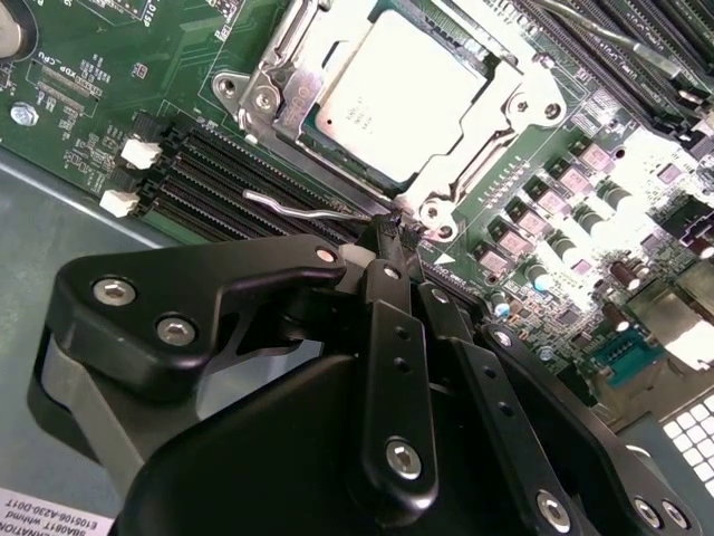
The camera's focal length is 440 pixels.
Input: distance camera point (x=382, y=208)
[a] 29.3 cm
[b] 16.6 cm
Output: b
Input: distance camera point (x=225, y=41)
[a] 22.6 cm
[b] 13.7 cm
Output: b
Input: distance camera point (x=398, y=159)
[a] 15.0 cm
[b] 62.1 cm
[c] 126.2 cm
[d] 30.5 cm
Output: a
Input: distance camera point (x=656, y=306)
[a] 41.0 cm
[b] 18.2 cm
[c] 12.2 cm
[d] 27.3 cm
Output: b
Input: distance camera point (x=298, y=57)
[a] 31.2 cm
[b] 13.3 cm
[c] 20.4 cm
Output: b
Input: distance camera point (x=203, y=30)
[a] 6.2 cm
[b] 13.5 cm
[c] 2.8 cm
Output: b
Input: Measure how far point (x=225, y=41) and point (x=398, y=159) are from each other.
[a] 6.6 cm
[b] 4.0 cm
Output: a
